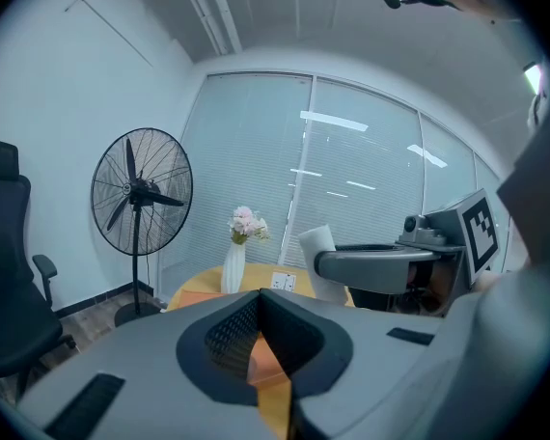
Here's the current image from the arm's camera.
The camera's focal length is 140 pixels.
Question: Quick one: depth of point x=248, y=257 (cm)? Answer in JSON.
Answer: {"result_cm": 107.2}

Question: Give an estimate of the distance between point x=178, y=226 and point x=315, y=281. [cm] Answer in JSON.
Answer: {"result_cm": 79.0}

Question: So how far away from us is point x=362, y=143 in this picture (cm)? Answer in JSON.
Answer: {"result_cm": 100.0}

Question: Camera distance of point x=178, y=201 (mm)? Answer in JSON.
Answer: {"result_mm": 697}

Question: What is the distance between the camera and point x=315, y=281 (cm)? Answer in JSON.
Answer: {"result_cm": 13.8}

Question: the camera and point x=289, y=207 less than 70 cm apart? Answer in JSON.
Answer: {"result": false}

